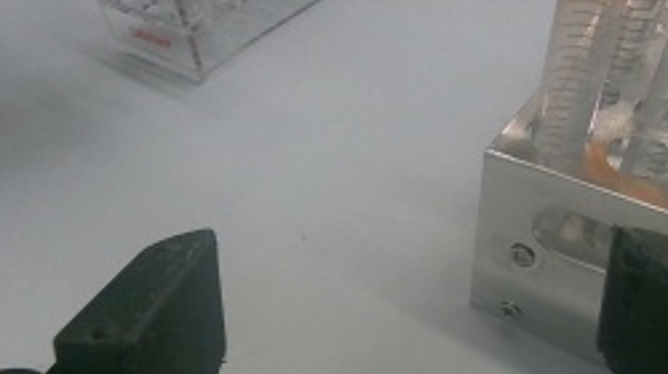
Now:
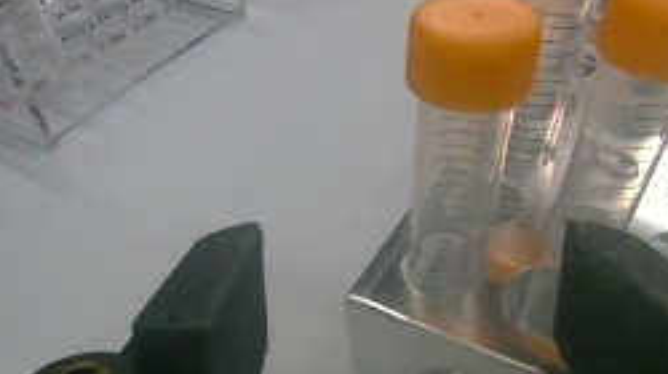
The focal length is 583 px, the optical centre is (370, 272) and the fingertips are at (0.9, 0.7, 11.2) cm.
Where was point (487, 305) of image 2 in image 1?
[596, 159]
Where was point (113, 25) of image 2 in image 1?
out of view
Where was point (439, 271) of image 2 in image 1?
[560, 130]
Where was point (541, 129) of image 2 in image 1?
[645, 19]
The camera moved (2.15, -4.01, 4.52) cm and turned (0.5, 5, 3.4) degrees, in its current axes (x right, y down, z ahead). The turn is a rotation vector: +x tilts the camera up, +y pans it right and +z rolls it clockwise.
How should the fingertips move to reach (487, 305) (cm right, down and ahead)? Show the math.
Match in image 1: (596, 159)
Lens distortion: small
With the camera's turn undone = (596, 159) rotated by (-0.5, -5, -3.4) degrees = (532, 156)
Disparity in y = 156 - 305 = -149 px
Pixels from centre = 156 - 272 = -116 px
Depth = (focal length * move down - pixels from centre * move ahead) / disparity = (583 * (-4.01) - (-116) * 4.52) / (-149) = (-2337.83 - (-524.32)) / (-149) = -1813.51 / (-149) = 12.2 cm
Right of the camera = (x - centre x) * depth / focal length = (487 - 370) * 12.2 / 583 = 2.4 cm
Down from the camera = (y - centre y) * depth / focal length = (305 - 272) * 12.2 / 583 = 0.7 cm
From the fingertips = (right, down, depth) - fingertips = (2.4, 0.7, 12.2) - (0.9, 0.7, 11.2) = (1.5, 0.0, 1.0) cm
Between the fingers? maybe
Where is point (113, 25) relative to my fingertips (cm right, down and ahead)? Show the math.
Match in image 1: out of view, so can't triangulate
Depth by eye: about 29.4 cm
Right of the camera: about -13.1 cm
Down from the camera: about -12.6 cm
From the fingertips = (right, down, depth) - fingertips = (-13.1, -12.6, 29.4) - (0.9, 0.7, 11.2) = (-14.0, -13.3, 18.2) cm
Between the fingers? no
